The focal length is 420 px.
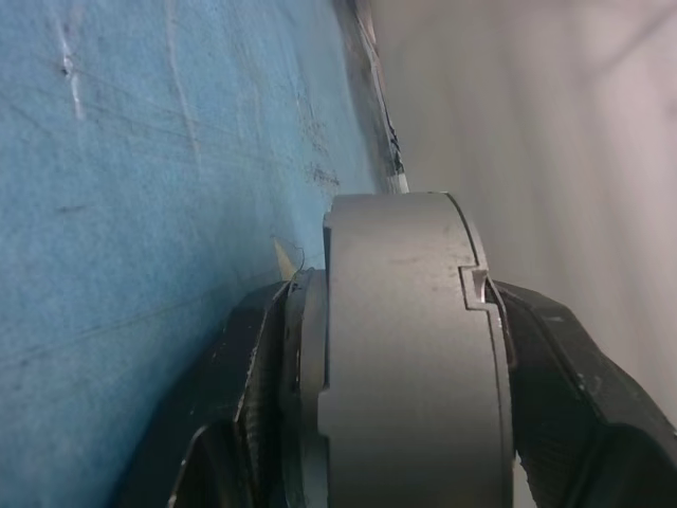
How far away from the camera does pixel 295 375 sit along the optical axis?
74mm

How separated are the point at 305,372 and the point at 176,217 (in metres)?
0.044

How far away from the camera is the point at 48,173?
0.210 feet

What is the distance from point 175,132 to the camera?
98 mm

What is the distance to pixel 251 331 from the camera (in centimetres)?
7.4

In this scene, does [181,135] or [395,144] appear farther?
[395,144]

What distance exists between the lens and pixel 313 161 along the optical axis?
0.219 meters

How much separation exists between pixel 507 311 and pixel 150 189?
2.94 inches

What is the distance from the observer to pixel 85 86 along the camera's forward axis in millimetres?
75

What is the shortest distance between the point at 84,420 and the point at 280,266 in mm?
89

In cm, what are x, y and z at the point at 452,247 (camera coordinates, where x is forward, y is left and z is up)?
(7.6, -2.1, 0.2)

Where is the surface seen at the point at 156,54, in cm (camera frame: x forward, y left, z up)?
(9.7, 4.3, 4.8)

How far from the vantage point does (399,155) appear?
642mm

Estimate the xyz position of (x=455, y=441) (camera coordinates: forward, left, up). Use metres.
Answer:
(0.062, -0.018, -0.028)

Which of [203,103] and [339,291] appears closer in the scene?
[339,291]

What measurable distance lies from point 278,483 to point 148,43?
0.098 m

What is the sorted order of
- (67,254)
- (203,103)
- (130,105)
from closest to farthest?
(67,254) → (130,105) → (203,103)

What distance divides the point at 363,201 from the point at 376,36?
0.634 metres

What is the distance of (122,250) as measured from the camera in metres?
0.073

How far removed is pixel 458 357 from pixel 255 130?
0.383 ft

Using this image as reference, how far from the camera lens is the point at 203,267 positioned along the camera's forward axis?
94mm

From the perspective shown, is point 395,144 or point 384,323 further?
point 395,144

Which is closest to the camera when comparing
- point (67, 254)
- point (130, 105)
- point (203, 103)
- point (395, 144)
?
point (67, 254)
